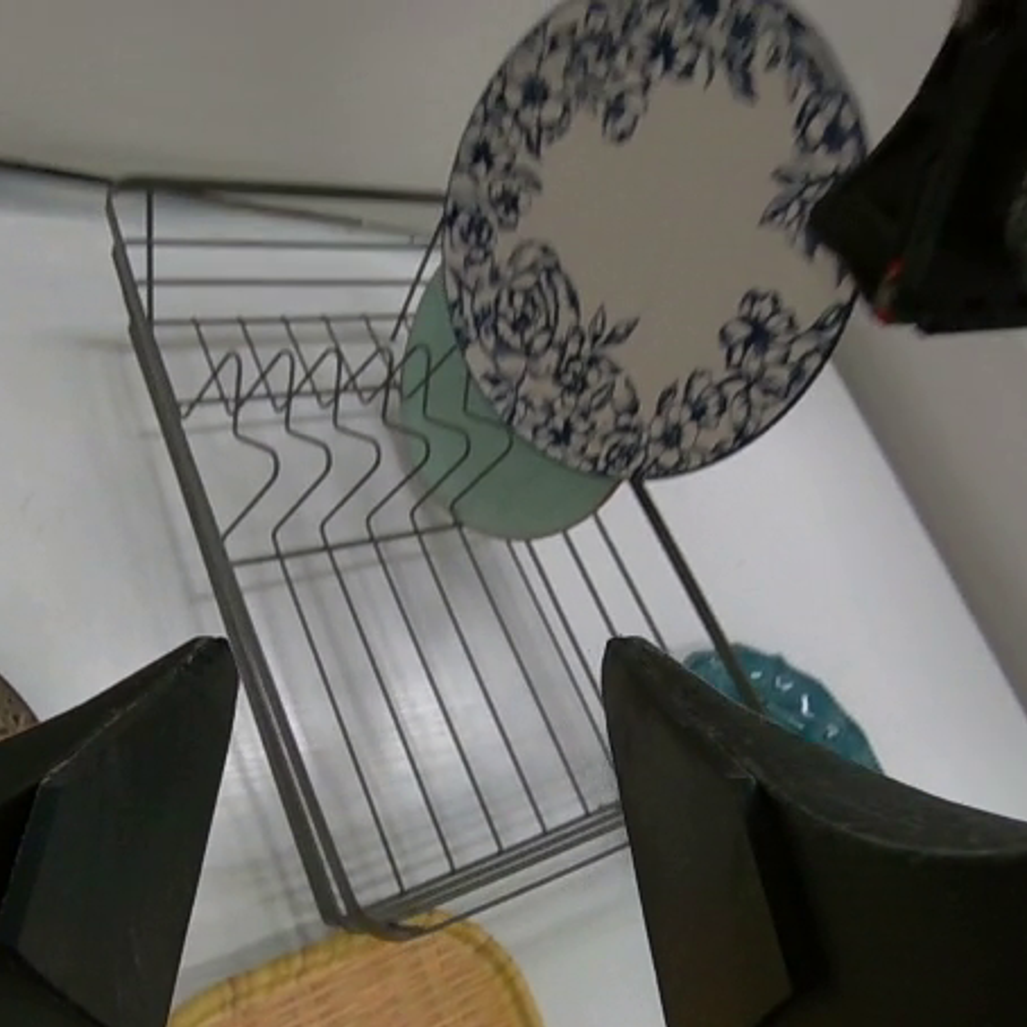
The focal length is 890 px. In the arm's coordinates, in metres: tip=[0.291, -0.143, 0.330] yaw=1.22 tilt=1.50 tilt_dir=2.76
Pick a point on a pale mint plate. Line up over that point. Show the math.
Pale mint plate: at (489, 464)
Spot straight below the gripper: (152, 966)
Offset right in the picture ~ 0.129 m
Offset up in the picture ~ 0.259 m
Picture right, in the arm's axes = (cos(yaw), sin(yaw)) = (cos(1.22), sin(1.22)) = (0.344, 0.939)
Picture up, in the arm's axes = (-sin(yaw), cos(yaw)) = (-0.939, 0.344)
Move = offset right * picture right + offset up * picture up = 0.129 * (0.344, 0.939) + 0.259 * (-0.939, 0.344) = (-0.199, 0.210) m
Target = tip + move = (0.291, -0.143) + (-0.199, 0.210) = (0.092, 0.067) m
Distance to move = sqrt((-0.199)**2 + 0.210**2) = 0.289 m
Lined up to begin with (within 0.02 m)? 0.289 >= 0.02, so no
